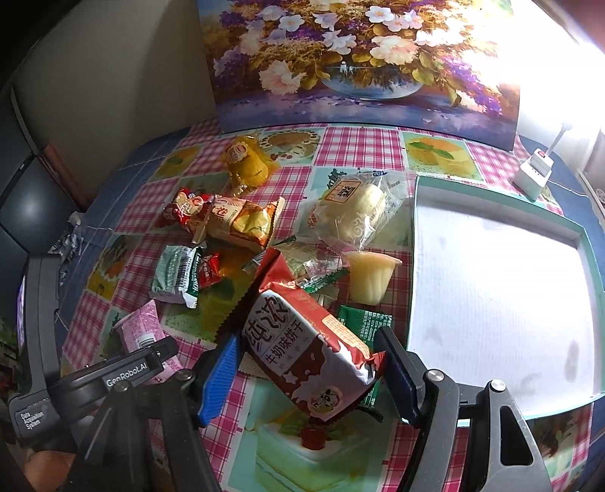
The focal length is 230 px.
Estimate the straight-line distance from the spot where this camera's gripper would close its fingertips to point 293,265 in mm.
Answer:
63

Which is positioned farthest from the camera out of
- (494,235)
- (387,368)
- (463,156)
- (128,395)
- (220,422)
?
(463,156)

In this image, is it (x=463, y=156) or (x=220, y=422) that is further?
(x=463, y=156)

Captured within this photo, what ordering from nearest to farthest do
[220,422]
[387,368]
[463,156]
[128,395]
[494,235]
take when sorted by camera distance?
[128,395]
[387,368]
[220,422]
[494,235]
[463,156]

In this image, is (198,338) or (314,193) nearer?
(198,338)

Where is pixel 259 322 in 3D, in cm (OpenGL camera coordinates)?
(-2.1, -2.5, -9.9)

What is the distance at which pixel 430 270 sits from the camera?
0.193 m

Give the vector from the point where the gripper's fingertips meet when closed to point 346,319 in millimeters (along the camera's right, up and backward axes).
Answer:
(28, -2, -34)

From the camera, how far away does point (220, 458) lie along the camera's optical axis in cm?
13.7

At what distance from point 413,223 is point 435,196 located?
0.073m

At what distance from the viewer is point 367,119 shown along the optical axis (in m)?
0.338

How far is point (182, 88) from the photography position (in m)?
0.426

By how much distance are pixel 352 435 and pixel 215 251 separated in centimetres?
22.5

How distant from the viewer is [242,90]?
1.127ft

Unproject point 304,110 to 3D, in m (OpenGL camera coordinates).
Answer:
(-0.004, 0.283, -0.355)

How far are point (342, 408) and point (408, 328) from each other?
8.4 centimetres

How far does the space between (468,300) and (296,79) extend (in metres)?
0.419

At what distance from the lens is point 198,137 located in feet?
1.474

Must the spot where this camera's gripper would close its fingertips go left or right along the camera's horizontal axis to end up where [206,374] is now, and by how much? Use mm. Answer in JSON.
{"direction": "left", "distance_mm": 38}

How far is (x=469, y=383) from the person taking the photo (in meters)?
0.136

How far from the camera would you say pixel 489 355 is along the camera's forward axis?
142mm

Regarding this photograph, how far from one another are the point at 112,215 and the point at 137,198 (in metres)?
0.082

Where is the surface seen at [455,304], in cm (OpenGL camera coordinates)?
(13.0, -3.4, -17.2)

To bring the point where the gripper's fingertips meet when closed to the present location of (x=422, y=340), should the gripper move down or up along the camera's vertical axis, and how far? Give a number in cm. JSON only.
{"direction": "down", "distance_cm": 2.3}

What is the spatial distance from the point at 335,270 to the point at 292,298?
93 mm

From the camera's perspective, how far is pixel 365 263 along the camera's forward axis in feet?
0.568

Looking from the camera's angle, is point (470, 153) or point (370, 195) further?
point (470, 153)
